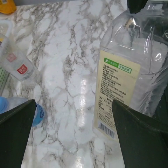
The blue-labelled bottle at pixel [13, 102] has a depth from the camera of 269 mm.
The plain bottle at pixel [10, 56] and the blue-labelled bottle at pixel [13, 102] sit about 114 mm from each other.
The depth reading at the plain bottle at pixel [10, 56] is 311 mm.
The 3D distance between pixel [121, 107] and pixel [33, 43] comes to 495 mm.
